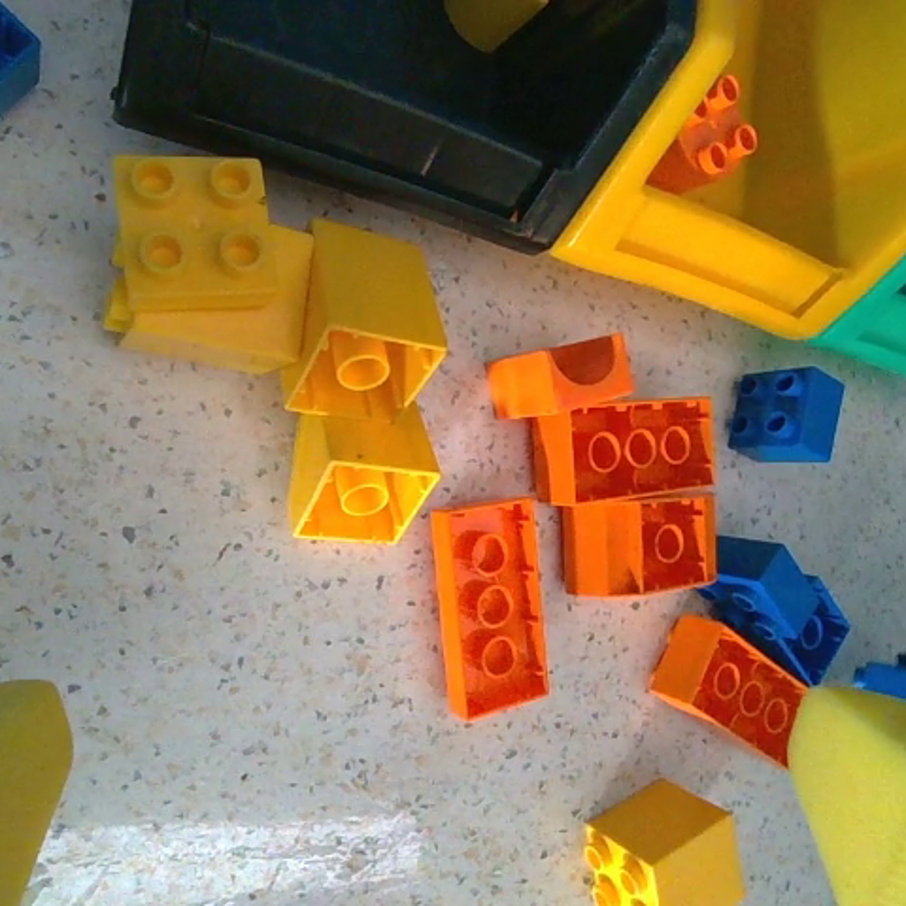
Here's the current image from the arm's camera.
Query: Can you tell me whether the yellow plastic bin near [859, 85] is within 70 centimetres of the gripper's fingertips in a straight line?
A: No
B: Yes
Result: B
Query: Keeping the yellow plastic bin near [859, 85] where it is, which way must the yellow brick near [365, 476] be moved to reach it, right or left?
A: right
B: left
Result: A
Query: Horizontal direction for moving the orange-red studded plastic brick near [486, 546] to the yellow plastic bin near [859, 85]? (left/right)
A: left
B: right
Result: B
